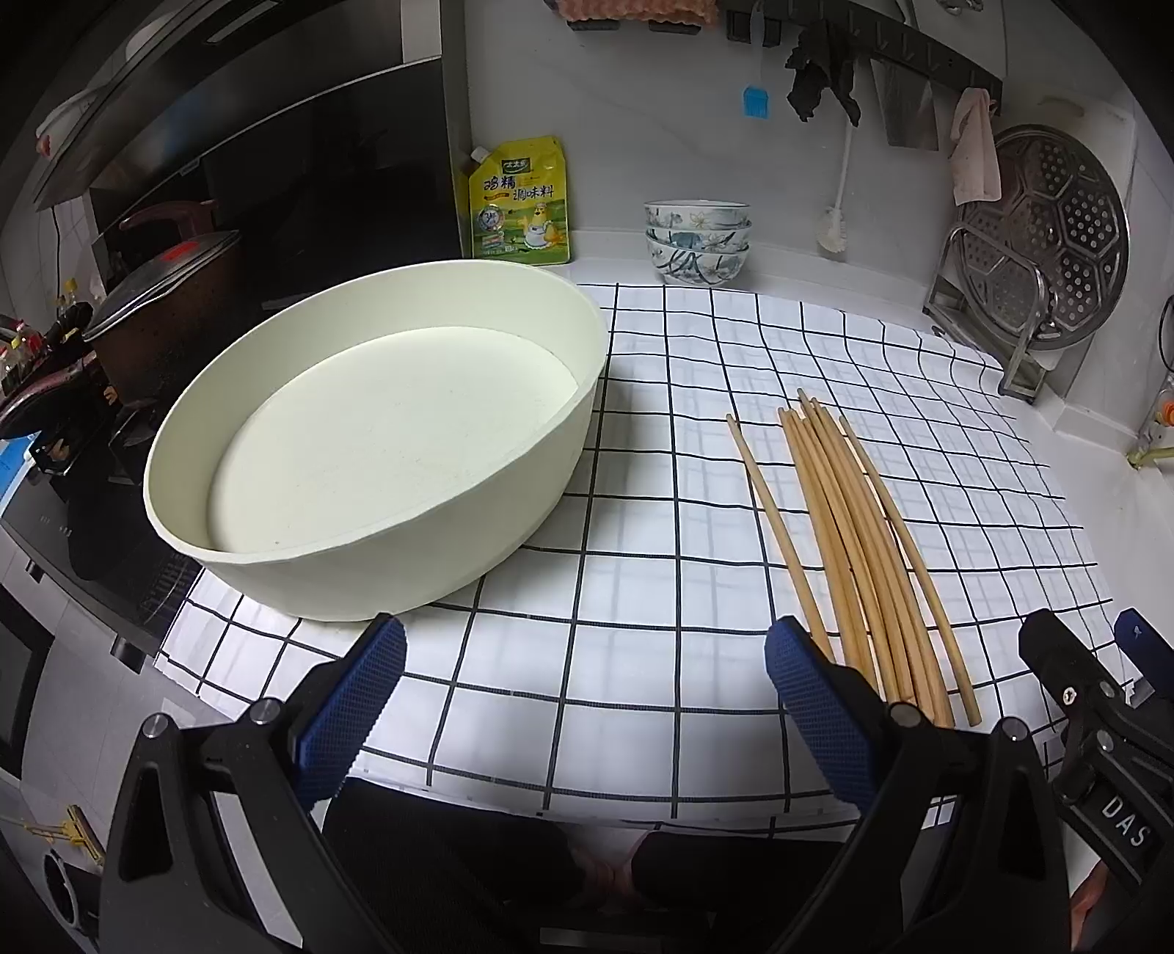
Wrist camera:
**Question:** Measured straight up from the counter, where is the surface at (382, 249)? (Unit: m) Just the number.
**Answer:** 0.049

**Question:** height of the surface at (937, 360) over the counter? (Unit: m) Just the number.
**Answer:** 0.017

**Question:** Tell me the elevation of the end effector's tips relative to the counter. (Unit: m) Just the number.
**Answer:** 0.066

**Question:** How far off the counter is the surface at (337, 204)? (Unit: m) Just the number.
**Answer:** 0.128

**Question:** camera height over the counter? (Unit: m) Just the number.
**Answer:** 0.185

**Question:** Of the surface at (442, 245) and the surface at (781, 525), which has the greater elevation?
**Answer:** surface at (442, 245)

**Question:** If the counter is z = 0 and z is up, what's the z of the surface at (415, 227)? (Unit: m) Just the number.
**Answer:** 0.075

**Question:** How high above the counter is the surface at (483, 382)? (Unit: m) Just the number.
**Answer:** 0.021

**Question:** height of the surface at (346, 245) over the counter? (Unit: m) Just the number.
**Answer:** 0.065

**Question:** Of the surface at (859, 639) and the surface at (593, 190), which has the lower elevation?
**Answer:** surface at (859, 639)

